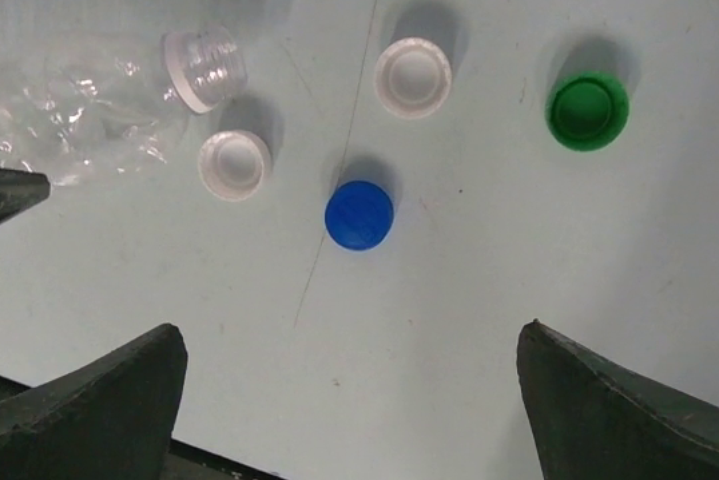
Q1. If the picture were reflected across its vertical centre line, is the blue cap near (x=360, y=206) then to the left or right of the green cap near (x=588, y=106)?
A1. Right

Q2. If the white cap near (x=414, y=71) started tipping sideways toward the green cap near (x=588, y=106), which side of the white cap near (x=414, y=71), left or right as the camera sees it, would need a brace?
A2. Right

